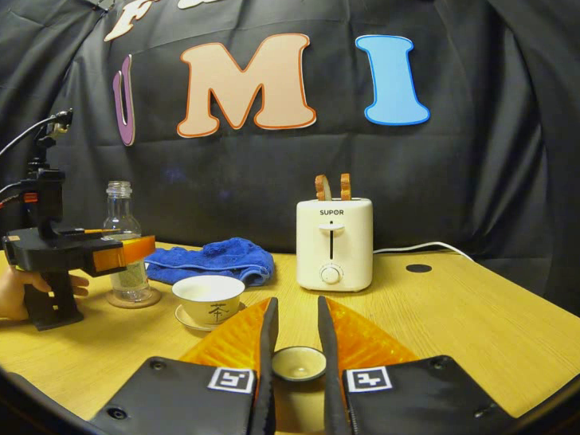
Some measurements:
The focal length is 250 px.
The white toaster near (334, 221), compared to the coaster near (114, 300), appears on the right side in the image.
Considering only the image's vertical axis, the way the white toaster near (334, 221) lies from the coaster near (114, 300) is up.
